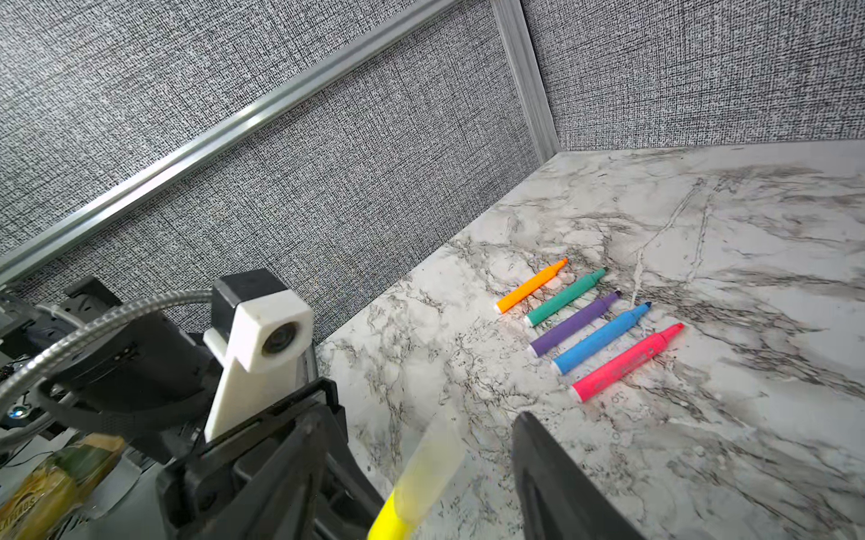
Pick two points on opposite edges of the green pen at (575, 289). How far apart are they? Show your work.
Real size ≈ 12.1 cm
Opposite edges: (526, 323), (607, 268)
Apparent size = √((607 − 526)² + (323 − 268)²) = 98 px
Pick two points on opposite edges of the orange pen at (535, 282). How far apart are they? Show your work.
Real size ≈ 12.0 cm
Opposite edges: (498, 310), (567, 259)
Apparent size = √((567 − 498)² + (310 − 259)²) = 86 px
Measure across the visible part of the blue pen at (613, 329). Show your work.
Real size ≈ 12.1 cm
Opposite edges: (554, 370), (651, 304)
Apparent size = √((651 − 554)² + (370 − 304)²) = 117 px
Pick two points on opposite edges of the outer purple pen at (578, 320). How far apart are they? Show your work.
Real size ≈ 12.0 cm
Opposite edges: (531, 352), (620, 292)
Apparent size = √((620 − 531)² + (352 − 292)²) = 107 px
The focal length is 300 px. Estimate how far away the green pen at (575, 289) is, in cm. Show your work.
Distance = focal length × real size / apparent size = 300 × 12.1 / 98 = 37.0 cm
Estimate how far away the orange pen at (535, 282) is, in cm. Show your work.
Distance = focal length × real size / apparent size = 300 × 12.0 / 86 = 41.9 cm
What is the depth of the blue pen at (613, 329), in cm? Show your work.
Distance = focal length × real size / apparent size = 300 × 12.1 / 117 = 31.0 cm
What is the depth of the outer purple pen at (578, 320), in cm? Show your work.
Distance = focal length × real size / apparent size = 300 × 12.0 / 107 = 33.6 cm
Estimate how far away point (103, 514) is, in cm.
53.7
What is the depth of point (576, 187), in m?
0.569
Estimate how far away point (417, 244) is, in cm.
72.7
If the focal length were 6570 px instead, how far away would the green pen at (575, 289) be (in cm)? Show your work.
Distance = focal length × real size / apparent size = 6570 × 12.1 / 98 = 811.2 cm
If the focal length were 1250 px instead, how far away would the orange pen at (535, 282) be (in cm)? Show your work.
Distance = focal length × real size / apparent size = 1250 × 12.0 / 86 = 174.4 cm
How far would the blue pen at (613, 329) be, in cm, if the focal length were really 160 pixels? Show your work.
Distance = focal length × real size / apparent size = 160 × 12.1 / 117 = 16.5 cm
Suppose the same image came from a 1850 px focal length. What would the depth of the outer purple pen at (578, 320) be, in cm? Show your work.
Distance = focal length × real size / apparent size = 1850 × 12.0 / 107 = 207.5 cm
